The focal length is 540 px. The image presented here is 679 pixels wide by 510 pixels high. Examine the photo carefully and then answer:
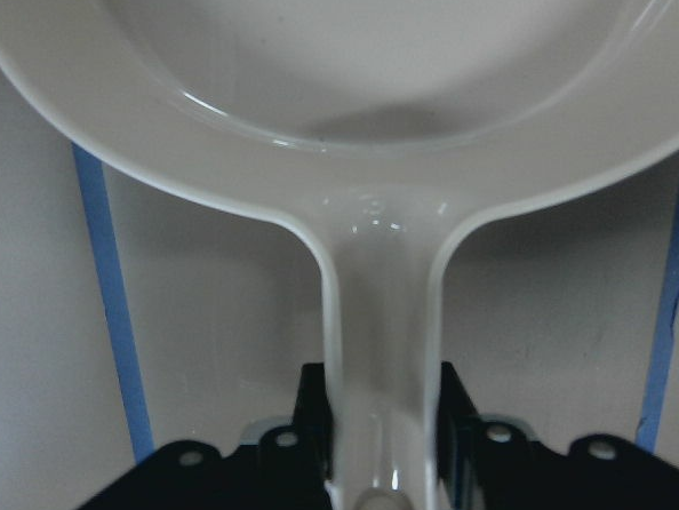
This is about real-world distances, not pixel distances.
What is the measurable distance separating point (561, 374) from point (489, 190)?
0.445 feet

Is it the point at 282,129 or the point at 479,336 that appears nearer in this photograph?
the point at 282,129

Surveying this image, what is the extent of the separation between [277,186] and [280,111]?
4.3cm

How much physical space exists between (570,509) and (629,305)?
168mm

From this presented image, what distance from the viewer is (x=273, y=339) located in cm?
23.1

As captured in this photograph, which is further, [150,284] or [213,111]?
[150,284]

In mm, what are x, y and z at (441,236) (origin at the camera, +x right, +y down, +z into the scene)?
(26, -5, 138)

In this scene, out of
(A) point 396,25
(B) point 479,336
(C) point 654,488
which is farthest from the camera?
(B) point 479,336

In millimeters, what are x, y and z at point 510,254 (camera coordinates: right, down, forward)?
(71, 0, 223)

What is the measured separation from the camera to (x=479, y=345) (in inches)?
9.28

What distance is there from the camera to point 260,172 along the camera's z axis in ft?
0.515

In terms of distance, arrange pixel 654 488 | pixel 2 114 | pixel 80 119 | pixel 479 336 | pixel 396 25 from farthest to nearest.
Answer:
1. pixel 479 336
2. pixel 2 114
3. pixel 396 25
4. pixel 80 119
5. pixel 654 488

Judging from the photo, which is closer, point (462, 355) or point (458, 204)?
point (458, 204)

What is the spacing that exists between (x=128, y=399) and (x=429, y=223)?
0.553ft

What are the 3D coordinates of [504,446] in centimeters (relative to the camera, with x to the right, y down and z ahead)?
(3.2, 3.7, 10.3)

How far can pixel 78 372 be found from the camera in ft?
0.764

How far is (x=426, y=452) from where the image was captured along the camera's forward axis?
136 millimetres

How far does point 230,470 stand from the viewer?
0.099 m

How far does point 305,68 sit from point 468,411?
0.120 m

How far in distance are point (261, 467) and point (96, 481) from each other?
19.5 cm

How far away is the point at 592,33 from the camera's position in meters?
0.170

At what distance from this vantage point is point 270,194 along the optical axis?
144 mm

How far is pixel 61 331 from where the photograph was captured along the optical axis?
0.743ft
